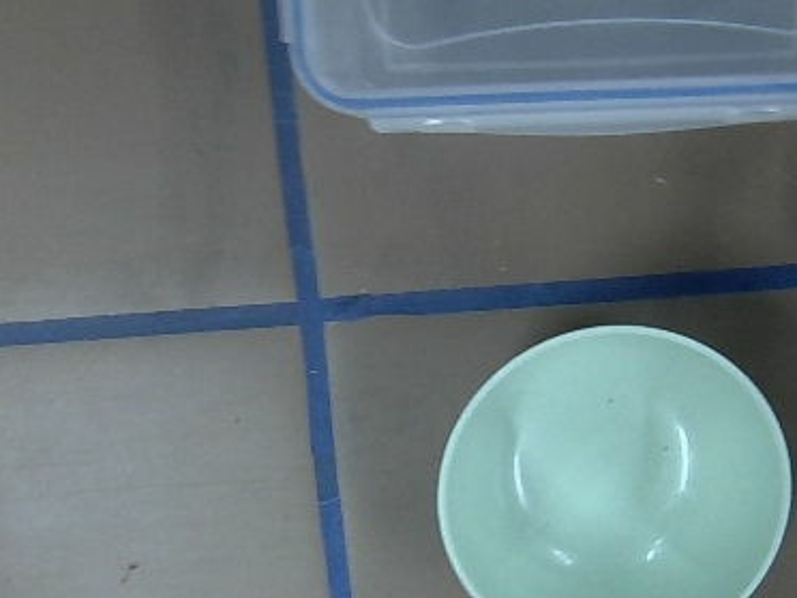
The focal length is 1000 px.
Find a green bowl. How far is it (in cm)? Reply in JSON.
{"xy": [618, 472], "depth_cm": 43.0}
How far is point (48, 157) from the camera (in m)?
0.405
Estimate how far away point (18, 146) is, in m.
0.404
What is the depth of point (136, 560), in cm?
45.1
